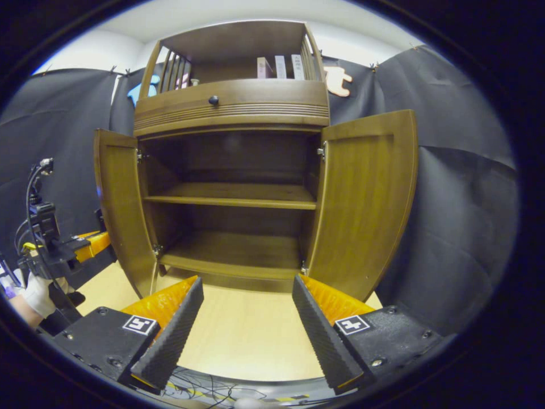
1. Which object has the greater depth, the spot at pixel (255, 203) or the spot at pixel (272, 165)? Reply in plain English.
That would be the spot at pixel (272, 165).
2. So how far away from us is the spot at pixel (142, 186) in this picture? Reply in plain English.
About 40.3 cm from the camera.
3. Which is at a greater distance from the camera, the spot at pixel (174, 146) or the cabinet @ (231, 108)? Reply in plain English.
The spot at pixel (174, 146) is further.
4. Quick one: depth of the spot at pixel (280, 144)? Reply in plain English.
Depth: 66.7 cm.
5. How far back from the lens is the spot at pixel (284, 91)? Reply in plain English.
Depth: 35.6 cm.
6. In this picture, how far from the camera is the spot at pixel (174, 80)? Reply in plain English.
Estimated at 42.4 cm.
7. Between the spot at pixel (255, 203) and the cabinet @ (231, 108), how far is it? Reply in plain English.
26.8 cm or so.
